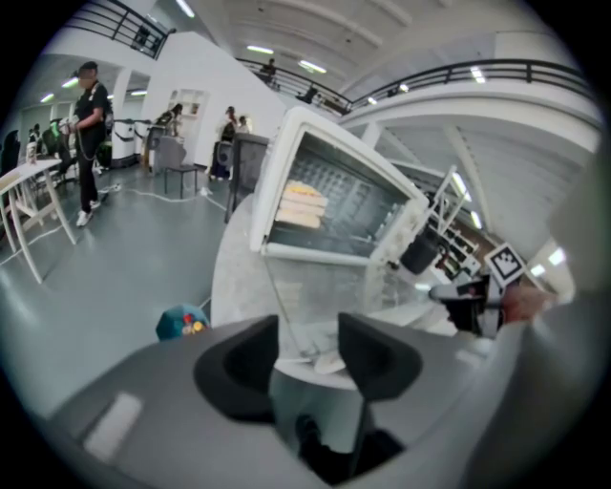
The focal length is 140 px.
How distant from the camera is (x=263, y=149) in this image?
62.4 cm

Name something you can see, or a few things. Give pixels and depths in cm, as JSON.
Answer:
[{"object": "door", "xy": [310, 307], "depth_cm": 23.2}]

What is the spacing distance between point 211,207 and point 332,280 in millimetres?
2101

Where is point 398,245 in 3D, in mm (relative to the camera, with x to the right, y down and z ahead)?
(285, 2, 403)

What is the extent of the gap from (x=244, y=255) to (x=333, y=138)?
10.34 inches

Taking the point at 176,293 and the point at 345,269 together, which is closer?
the point at 345,269

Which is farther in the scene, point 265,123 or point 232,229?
point 265,123

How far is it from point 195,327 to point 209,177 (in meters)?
3.235

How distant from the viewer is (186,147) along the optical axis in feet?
7.788

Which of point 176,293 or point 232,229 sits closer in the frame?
point 232,229

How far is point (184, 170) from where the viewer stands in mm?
1377

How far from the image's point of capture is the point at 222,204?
191.0 centimetres

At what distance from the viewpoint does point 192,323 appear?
0.504 metres

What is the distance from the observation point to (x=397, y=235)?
373mm

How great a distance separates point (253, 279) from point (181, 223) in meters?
1.726

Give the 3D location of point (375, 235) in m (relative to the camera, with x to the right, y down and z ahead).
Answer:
(0.210, -0.030, 0.414)

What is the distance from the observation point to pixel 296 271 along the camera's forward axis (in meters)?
0.295

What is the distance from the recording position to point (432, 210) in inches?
48.89
